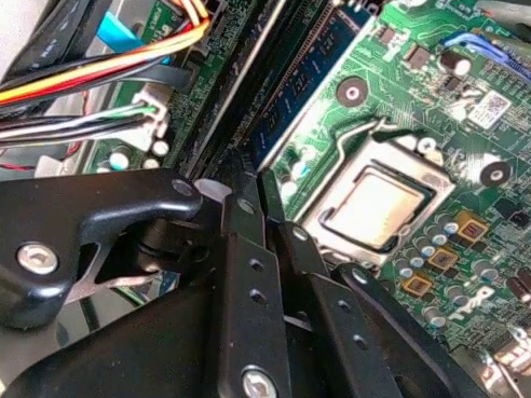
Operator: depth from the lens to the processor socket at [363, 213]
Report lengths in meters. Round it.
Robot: Somewhere near 0.19 meters.
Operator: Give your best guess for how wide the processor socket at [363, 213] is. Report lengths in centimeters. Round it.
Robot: The processor socket at [363, 213]: about 6 centimeters.
